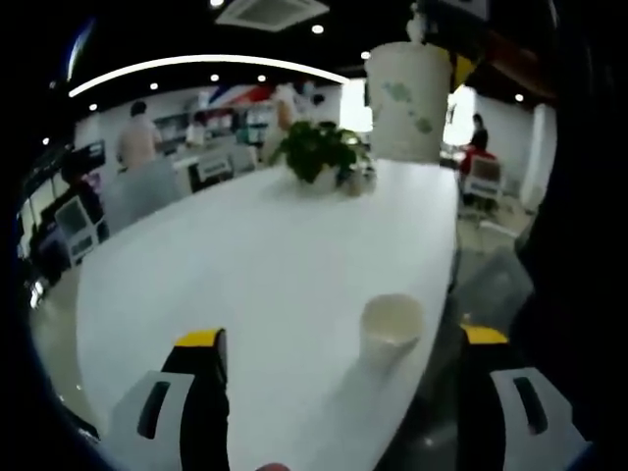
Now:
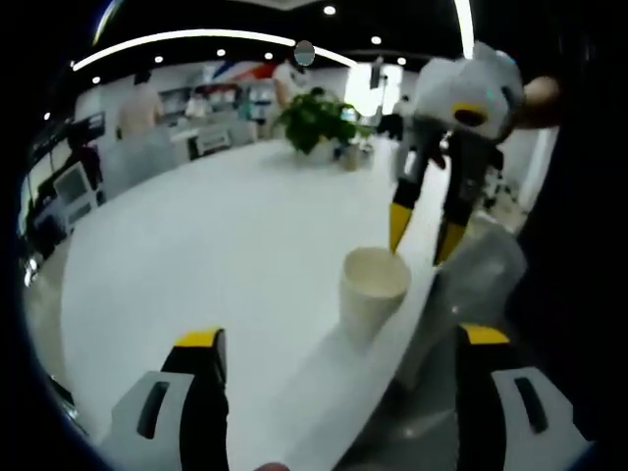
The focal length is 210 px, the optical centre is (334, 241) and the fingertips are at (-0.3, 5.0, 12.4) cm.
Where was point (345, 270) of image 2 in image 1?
[364, 316]
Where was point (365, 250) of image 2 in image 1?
[383, 297]
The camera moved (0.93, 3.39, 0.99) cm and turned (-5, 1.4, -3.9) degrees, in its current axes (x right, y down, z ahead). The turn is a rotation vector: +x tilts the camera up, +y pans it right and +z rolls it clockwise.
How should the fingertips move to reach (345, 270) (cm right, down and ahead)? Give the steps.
Match in image 1: (364, 316)
Lens distortion: too large to triangulate
Depth ≈ 21.5 cm
Right of the camera = (x - centre x) × depth / focal length = (345 - 334) × 21.5 / 210 = 1.1 cm
Down from the camera = (y - centre y) × depth / focal length = (270 - 241) × 21.5 / 210 = 3.0 cm
Offset = (right, down, depth) - fingertips = (1.1, 3.0, 21.5) - (-0.3, 5.0, 12.4) = (1.4, -2.0, 9.1) cm
Between the fingers? no
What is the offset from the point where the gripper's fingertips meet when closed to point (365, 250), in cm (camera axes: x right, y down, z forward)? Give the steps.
Match in image 1: (383, 297)
Lens distortion: too large to triangulate
Depth ≈ 22.8 cm
Right of the camera = (x - centre x) × depth / focal length = (365 - 334) × 22.8 / 210 = 3.4 cm
Down from the camera = (y - centre y) × depth / focal length = (250 - 241) × 22.8 / 210 = 1.0 cm
Offset = (right, down, depth) - fingertips = (3.4, 1.0, 22.8) - (-0.3, 5.0, 12.4) = (3.7, -4.0, 10.4) cm
Between the fingers? no
